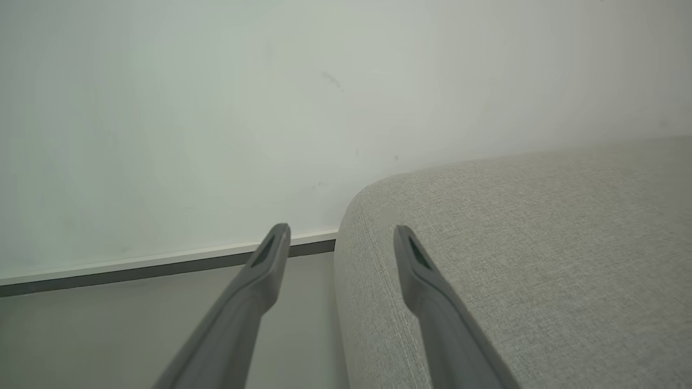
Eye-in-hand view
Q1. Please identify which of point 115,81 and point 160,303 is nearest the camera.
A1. Point 115,81

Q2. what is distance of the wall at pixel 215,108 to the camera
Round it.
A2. 48 cm

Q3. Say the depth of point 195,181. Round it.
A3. 56 cm

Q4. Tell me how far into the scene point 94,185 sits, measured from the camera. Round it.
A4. 53 cm

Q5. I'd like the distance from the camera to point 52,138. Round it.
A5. 47 cm

